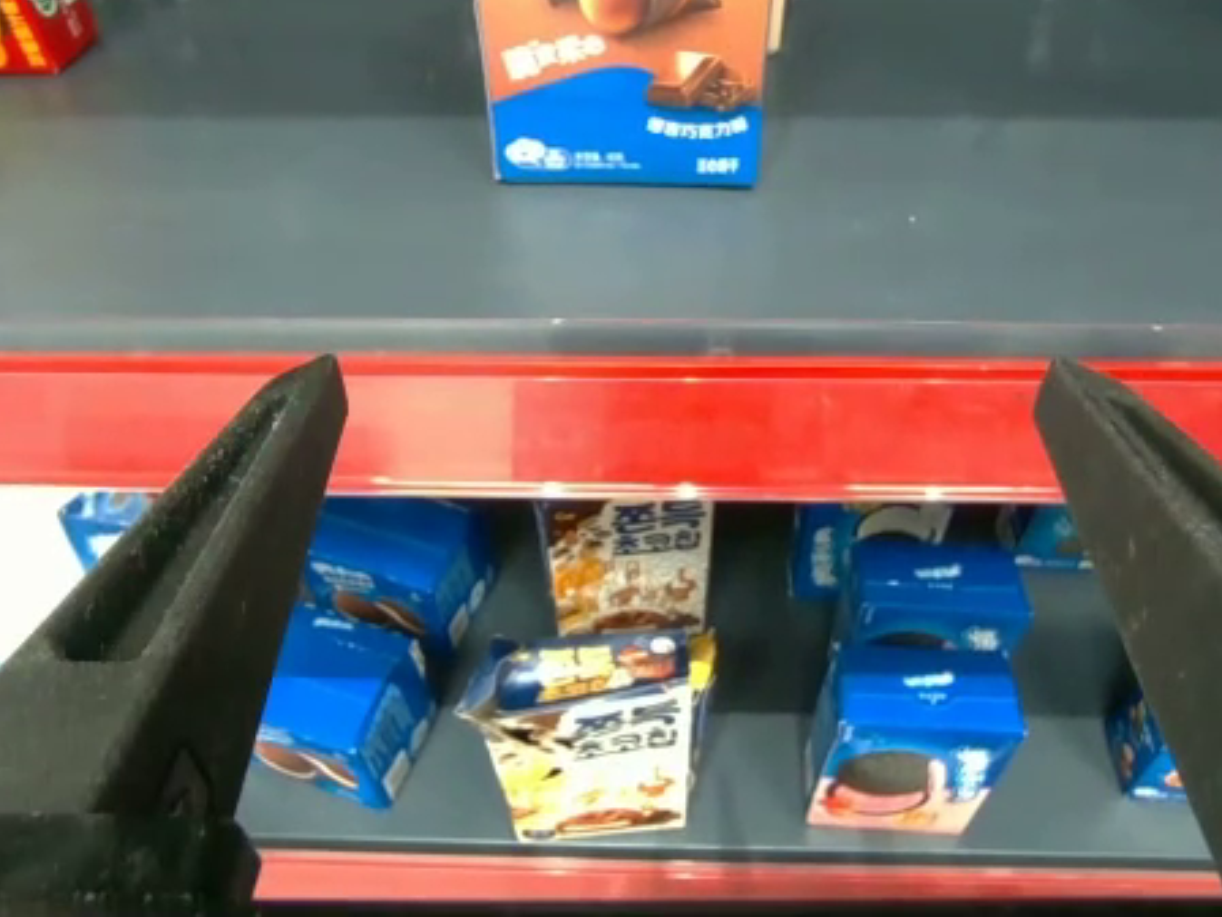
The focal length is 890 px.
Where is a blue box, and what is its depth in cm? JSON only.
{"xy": [627, 61], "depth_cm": 25.5}
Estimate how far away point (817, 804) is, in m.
0.503
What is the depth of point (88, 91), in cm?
33.0
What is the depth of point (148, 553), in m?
0.088
